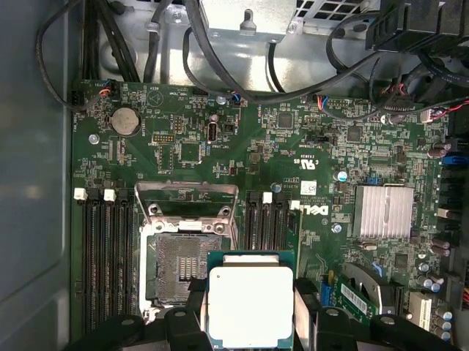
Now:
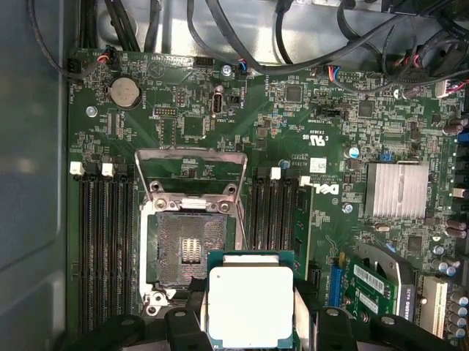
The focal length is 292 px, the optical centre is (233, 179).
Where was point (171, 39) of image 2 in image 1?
[169, 68]
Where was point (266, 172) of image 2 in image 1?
[259, 196]
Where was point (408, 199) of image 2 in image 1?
[394, 220]
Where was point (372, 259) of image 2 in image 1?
[357, 279]
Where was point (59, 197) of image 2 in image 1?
[64, 219]
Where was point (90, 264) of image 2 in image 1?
[93, 282]
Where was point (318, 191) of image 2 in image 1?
[308, 212]
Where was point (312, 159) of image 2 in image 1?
[303, 182]
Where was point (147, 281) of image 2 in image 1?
[147, 298]
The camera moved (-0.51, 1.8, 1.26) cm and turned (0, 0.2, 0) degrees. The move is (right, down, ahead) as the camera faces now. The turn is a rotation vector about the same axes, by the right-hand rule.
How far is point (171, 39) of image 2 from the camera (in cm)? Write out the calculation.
Same point in image 1: (169, 68)
Lens distortion: small
With the camera's turn undone = (169, 68) rotated by (0, -0.2, 0) degrees = (168, 68)
Shift in y = 68 - 39 = 29 px
Pixels from centre = 68 - 179 = -111 px
Depth = (focal length * move down - pixels from centre * move ahead) / shift = (292 * 1.8 - (-111) * 1.26) / 29 = (525.6 - (-139.86)) / 29 = 665.46 / 29 = 22.9 cm
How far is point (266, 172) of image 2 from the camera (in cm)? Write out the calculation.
Same point in image 1: (259, 196)
Lens distortion: small
With the camera's turn undone = (259, 196) rotated by (0, -0.2, 0) degrees = (258, 196)
Shift in y = 196 - 172 = 24 px
Pixels from centre = 196 - 179 = 17 px
Depth = (focal length * move down - pixels from centre * move ahead) / shift = (292 * 1.8 - 17 * 1.26) / 24 = (525.6 - 21.42) / 24 = 504.18 / 24 = 21.0 cm
